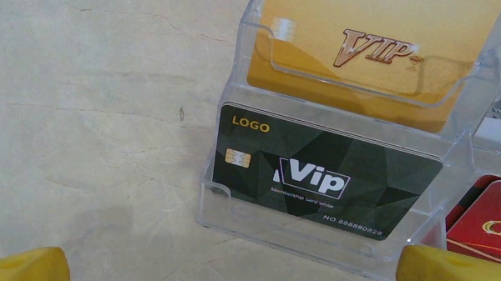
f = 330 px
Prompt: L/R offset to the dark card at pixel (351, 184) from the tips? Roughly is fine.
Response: 2 inches to the right.

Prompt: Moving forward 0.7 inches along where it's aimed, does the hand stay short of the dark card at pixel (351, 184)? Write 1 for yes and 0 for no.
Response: 1

